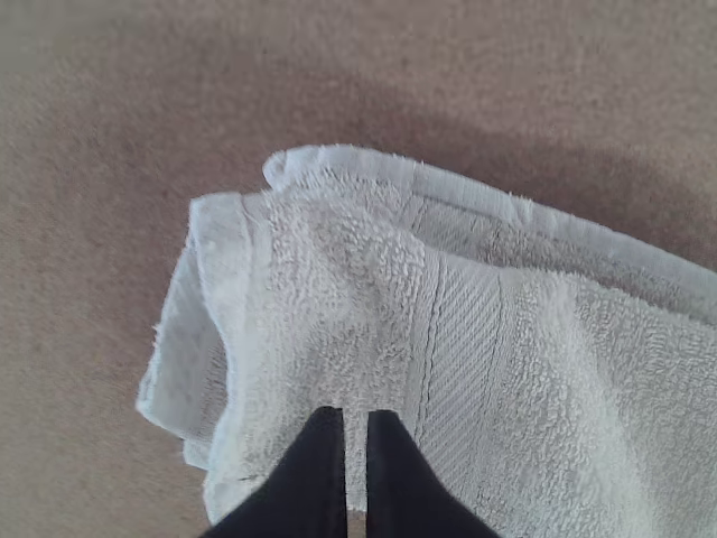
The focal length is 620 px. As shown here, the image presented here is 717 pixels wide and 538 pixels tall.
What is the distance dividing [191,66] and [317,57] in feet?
0.163

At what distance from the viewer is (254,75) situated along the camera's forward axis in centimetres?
21.4

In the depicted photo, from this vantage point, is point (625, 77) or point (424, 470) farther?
point (625, 77)

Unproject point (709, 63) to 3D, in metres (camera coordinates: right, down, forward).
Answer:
(0.141, -0.090, 0.199)

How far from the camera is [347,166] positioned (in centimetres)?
17.5

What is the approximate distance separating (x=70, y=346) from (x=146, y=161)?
3.25 inches

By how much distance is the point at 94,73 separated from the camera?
21.8 cm

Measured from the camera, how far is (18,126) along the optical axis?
221 millimetres

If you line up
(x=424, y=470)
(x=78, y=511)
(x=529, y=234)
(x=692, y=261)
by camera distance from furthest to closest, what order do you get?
(x=78, y=511) > (x=692, y=261) > (x=529, y=234) > (x=424, y=470)

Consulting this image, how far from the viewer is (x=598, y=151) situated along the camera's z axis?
0.207m

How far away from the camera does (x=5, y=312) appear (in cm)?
22.8

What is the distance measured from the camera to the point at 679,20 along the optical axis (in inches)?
7.83

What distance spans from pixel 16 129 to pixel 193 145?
0.091 meters

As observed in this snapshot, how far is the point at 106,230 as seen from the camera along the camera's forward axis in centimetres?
22.1

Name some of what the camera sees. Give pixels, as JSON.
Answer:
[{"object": "towel", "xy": [337, 290]}]

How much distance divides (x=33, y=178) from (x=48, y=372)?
0.083 m

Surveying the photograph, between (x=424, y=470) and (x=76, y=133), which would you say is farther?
(x=76, y=133)

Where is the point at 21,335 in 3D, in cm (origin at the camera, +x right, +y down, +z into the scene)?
(-15.0, 2.3, 22.9)
